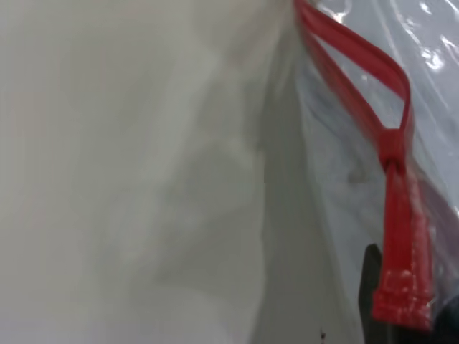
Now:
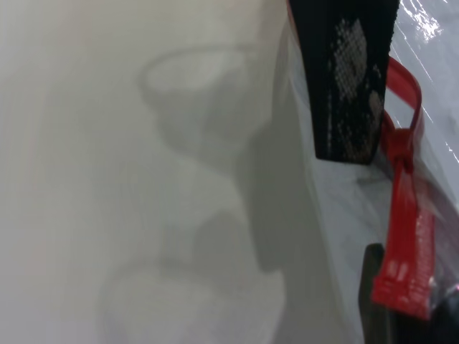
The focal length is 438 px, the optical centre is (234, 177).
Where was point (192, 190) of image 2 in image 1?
[226, 140]
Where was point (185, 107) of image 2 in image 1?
[228, 61]
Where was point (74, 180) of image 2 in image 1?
[112, 112]
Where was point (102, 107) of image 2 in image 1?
[148, 48]
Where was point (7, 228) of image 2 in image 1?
[41, 146]
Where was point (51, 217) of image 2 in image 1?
[86, 143]
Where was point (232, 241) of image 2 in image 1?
[258, 193]
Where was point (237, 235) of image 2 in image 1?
[264, 188]
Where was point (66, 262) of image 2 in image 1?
[95, 187]
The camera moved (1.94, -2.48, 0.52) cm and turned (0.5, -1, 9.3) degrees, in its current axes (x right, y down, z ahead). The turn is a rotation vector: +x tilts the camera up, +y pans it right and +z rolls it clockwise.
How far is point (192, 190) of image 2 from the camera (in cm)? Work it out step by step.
In image 1: (226, 140)
Lens distortion: small
With the camera's turn undone = (226, 140) rotated by (-0.5, 1, -9.3) degrees = (228, 145)
Disparity in y = 145 - 190 = -45 px
Pixels from centre = 145 - 177 = -32 px
Depth = (focal length · move down - pixels from centre · move ahead) / disparity = (438 · (-2.48) - (-32) · 0.52) / (-45) = (-1086.24 - (-16.64)) / (-45) = -1069.6 / (-45) = 23.8 cm
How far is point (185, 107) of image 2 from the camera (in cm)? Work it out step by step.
In image 1: (228, 61)
Lens distortion: small
With the camera's turn undone = (228, 61) rotated by (-0.5, 1, -9.3) degrees = (217, 67)
Disparity in y = 67 - 107 = -40 px
Pixels from centre = 67 - 177 = -110 px
Depth = (focal length · move down - pixels from centre · move ahead) / disparity = (438 · (-2.48) - (-110) · 0.52) / (-40) = (-1086.24 - (-57.2)) / (-40) = -1029.04 / (-40) = 25.7 cm
